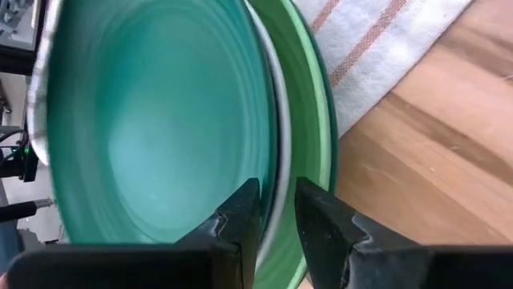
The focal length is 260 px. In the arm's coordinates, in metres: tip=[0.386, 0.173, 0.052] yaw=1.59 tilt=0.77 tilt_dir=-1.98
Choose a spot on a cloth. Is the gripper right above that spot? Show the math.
Cloth: at (377, 34)
Going straight down, the gripper lands at: (284, 186)
Error right in the image: about 0.019 m
Error up in the image: about 0.073 m
Image right, in the arm's axes = (cos(yaw), sin(yaw)) = (cos(1.59), sin(1.59)) = (-0.019, 1.000)
Image up, in the arm's axes = (-sin(yaw), cos(yaw)) = (-1.000, -0.019)
Move = error right * image right + error up * image up = 0.019 * (-0.019, 1.000) + 0.073 * (-1.000, -0.019) = (-0.073, 0.018) m
Target = tip + move = (0.386, 0.173) + (-0.073, 0.018) = (0.313, 0.191) m
Distance to move = sqrt((-0.073)^2 + 0.018^2) = 0.075 m
Lined up (within 0.02 m)? 0.075 >= 0.02, so no
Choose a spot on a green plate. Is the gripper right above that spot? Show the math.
Green plate: at (161, 124)
Going straight down, the gripper lands at: (284, 186)
Error right in the image: about -0.105 m
Error up in the image: about 0.026 m
Image right, in the arm's axes = (cos(yaw), sin(yaw)) = (cos(1.59), sin(1.59)) = (-0.019, 1.000)
Image up, in the arm's axes = (-sin(yaw), cos(yaw)) = (-1.000, -0.019)
Move = error right * image right + error up * image up = -0.105 * (-0.019, 1.000) + 0.026 * (-1.000, -0.019) = (-0.024, -0.105) m
Target = tip + move = (0.386, 0.173) + (-0.024, -0.105) = (0.362, 0.068) m
Distance to move = sqrt((-0.024)^2 + (-0.105)^2) = 0.108 m
Lined up (within 0.02 m)? 0.108 >= 0.02, so no
